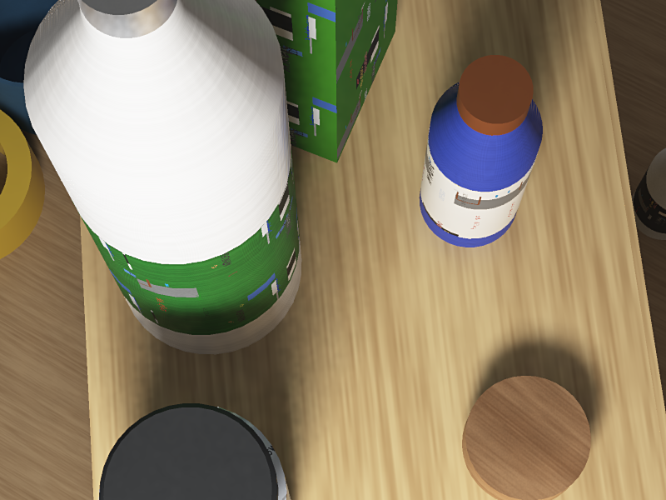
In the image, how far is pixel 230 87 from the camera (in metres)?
0.486

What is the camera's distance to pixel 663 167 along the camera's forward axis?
0.989 meters

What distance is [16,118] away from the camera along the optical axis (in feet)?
3.510

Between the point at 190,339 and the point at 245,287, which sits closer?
the point at 245,287

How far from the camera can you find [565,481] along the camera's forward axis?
0.683m

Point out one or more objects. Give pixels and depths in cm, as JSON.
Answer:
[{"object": "bottle", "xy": [480, 152], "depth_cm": 63.0}]

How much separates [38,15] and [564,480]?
58.3 centimetres

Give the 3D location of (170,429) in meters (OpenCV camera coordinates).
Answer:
(-0.064, 0.070, 0.592)

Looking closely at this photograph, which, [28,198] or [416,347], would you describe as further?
[28,198]

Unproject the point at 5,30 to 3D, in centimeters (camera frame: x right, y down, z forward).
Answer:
(-23.4, -15.7, 108.2)

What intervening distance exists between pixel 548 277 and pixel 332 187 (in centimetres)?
11.4

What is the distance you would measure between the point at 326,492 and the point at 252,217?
0.632ft

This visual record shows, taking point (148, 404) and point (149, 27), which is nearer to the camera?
point (149, 27)

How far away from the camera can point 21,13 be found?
1.079m

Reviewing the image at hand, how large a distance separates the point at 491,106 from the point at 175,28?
0.187 m

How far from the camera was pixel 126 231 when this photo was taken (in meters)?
0.541

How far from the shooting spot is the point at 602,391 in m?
0.716

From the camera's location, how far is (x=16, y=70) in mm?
1099
